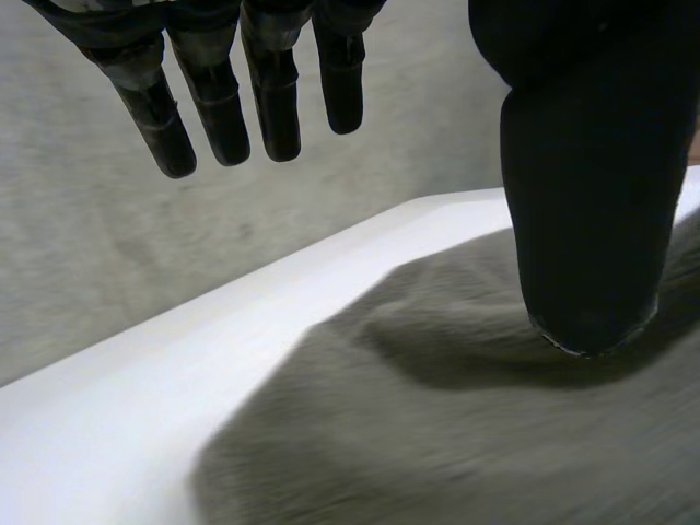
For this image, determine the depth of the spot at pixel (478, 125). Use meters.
1.174 meters.
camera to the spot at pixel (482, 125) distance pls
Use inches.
46.7 inches.
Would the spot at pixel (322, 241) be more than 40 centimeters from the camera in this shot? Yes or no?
Yes.
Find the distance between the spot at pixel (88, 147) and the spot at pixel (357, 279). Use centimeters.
41.0 centimeters.
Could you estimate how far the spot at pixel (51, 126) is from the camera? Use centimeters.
55.4 centimeters.
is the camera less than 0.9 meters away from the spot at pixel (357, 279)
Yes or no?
Yes.
